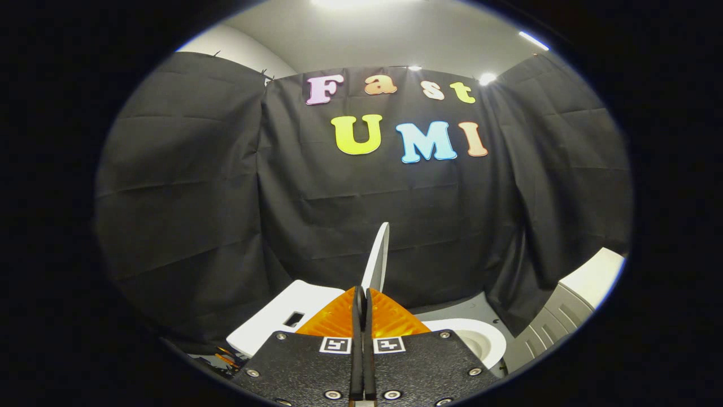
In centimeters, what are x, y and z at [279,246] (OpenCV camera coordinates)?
(-56.6, 26.6, 109.4)

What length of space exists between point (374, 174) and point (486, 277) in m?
1.200

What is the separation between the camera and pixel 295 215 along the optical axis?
1.113 m

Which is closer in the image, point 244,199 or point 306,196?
point 244,199

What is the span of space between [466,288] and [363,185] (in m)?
1.122

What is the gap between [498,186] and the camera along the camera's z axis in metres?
1.076

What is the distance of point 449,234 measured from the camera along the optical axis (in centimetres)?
110.5

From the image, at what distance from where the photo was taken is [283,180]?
1.093 metres

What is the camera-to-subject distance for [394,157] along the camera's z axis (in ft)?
3.726

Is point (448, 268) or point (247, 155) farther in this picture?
point (448, 268)

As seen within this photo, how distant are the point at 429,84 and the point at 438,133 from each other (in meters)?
0.603

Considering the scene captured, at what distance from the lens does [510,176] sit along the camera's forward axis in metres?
0.997

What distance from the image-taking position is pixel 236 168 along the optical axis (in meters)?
0.863

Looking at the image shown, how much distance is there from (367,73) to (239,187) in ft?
4.684

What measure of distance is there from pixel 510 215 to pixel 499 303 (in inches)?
27.91

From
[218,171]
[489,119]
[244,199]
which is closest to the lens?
[218,171]

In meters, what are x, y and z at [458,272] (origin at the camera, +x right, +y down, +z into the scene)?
(0.636, 0.484, 1.106)

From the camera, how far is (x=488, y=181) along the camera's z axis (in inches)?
43.29

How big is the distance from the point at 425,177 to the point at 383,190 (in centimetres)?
28.7

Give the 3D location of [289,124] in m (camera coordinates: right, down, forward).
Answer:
(-0.547, -0.706, 1.096)

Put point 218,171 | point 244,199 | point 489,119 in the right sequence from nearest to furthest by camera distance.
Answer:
1. point 218,171
2. point 244,199
3. point 489,119

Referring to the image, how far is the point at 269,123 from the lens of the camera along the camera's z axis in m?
1.050

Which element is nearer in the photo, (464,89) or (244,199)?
(244,199)
